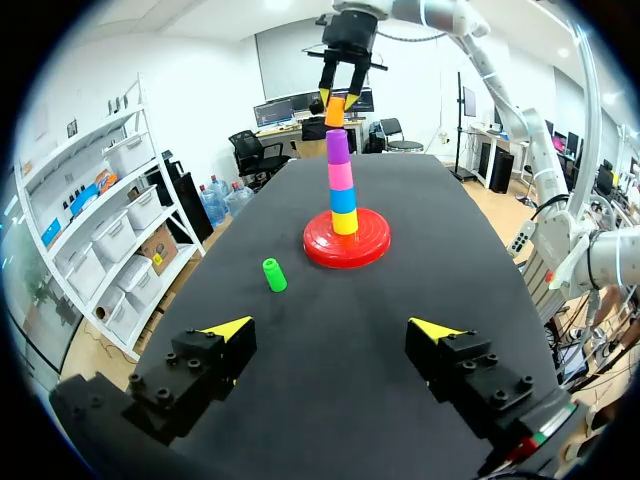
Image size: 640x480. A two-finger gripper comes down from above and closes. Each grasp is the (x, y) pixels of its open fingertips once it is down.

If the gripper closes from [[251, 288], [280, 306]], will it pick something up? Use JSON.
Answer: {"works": false, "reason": "misses"}

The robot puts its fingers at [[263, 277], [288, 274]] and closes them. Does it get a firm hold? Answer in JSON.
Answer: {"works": true}

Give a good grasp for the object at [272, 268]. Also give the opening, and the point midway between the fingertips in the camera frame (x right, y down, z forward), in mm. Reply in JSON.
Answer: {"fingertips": [[262, 283], [288, 272]], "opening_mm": 47, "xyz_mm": [-89, 55, 336]}

